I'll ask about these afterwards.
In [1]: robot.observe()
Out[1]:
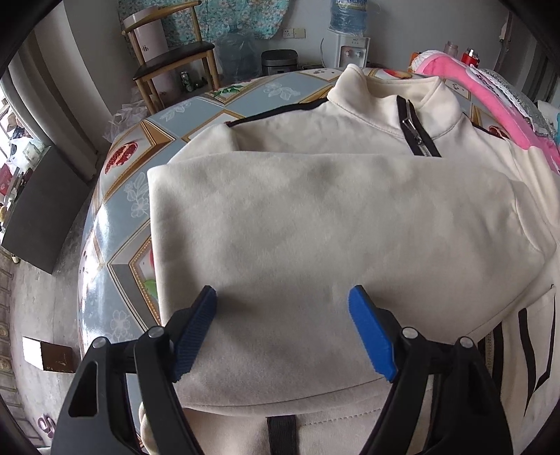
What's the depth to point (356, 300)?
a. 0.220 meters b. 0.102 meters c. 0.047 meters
b. 0.102 meters
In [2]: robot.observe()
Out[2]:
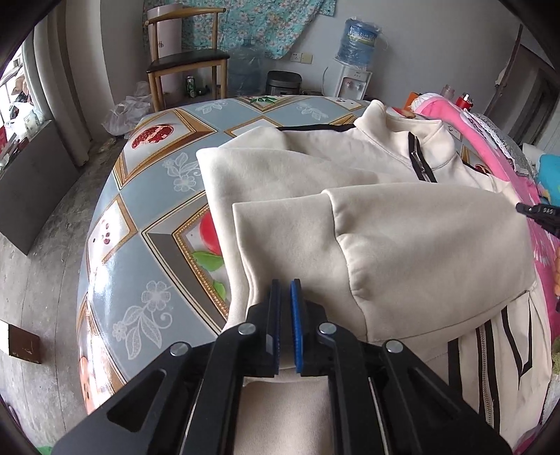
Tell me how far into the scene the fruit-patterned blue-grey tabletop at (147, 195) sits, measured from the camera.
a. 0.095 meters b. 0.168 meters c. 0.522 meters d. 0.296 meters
b. 0.168 meters
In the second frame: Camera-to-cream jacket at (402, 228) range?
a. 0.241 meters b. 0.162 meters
b. 0.162 meters
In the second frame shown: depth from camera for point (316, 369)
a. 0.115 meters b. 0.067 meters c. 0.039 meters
b. 0.067 meters
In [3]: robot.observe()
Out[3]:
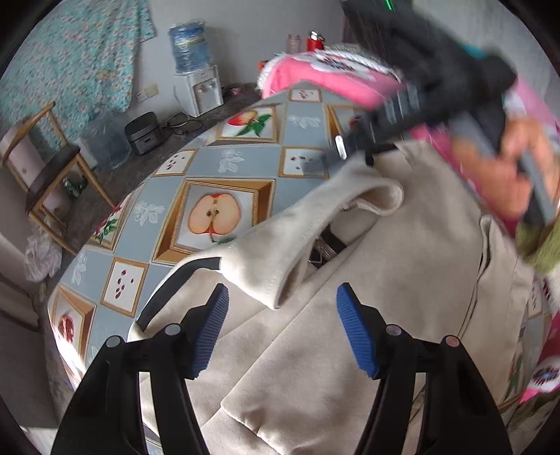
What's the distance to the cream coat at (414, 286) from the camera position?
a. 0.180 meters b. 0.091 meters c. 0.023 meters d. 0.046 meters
a. 0.180 meters
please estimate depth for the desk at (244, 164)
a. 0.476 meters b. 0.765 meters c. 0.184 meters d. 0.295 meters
d. 0.295 meters
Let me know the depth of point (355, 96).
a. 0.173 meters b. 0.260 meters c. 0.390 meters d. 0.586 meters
c. 0.390 meters
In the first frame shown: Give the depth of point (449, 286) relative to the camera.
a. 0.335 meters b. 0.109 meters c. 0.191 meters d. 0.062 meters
b. 0.109 meters
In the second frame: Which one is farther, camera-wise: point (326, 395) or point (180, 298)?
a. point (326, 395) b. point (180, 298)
b. point (180, 298)
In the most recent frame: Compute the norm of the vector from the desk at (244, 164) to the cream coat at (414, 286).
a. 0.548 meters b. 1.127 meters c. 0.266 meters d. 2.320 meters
c. 0.266 meters
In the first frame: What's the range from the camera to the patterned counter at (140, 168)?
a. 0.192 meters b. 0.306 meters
a. 0.192 meters
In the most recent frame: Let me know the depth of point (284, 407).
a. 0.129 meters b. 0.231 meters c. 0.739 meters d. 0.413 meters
a. 0.129 meters
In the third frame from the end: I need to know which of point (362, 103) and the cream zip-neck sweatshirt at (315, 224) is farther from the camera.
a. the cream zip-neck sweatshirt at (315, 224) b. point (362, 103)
b. point (362, 103)
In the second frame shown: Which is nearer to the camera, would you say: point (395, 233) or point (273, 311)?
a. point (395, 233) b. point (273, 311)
b. point (273, 311)
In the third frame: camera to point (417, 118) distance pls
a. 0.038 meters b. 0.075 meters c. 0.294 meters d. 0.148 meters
b. 0.075 meters
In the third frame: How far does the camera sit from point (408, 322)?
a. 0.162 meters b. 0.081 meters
a. 0.162 meters
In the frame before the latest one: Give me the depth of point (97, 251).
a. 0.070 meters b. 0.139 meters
b. 0.139 meters
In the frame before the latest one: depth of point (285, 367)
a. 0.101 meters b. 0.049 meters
a. 0.101 meters
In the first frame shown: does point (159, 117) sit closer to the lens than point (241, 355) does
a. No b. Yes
a. No
